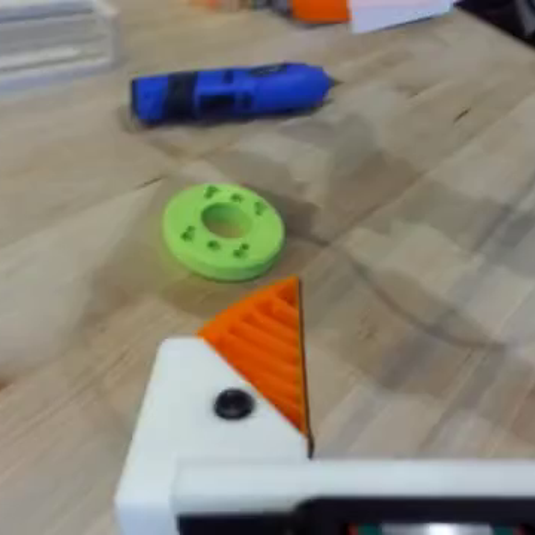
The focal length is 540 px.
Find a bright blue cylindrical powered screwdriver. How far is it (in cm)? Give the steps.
Position in the image: (231, 91)
Edges: (229, 69), (233, 119)
Size in pixels = sqrt((233 - 229)**2 + (119 - 69)**2) = 50 px
Physical size ~ 4.5 cm
Distance = focal length * physical size / size in pixels = 540 * 4.5 / 50 = 48.6 cm
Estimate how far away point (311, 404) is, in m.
0.338
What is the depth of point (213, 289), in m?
0.378
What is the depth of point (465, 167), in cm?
57.9
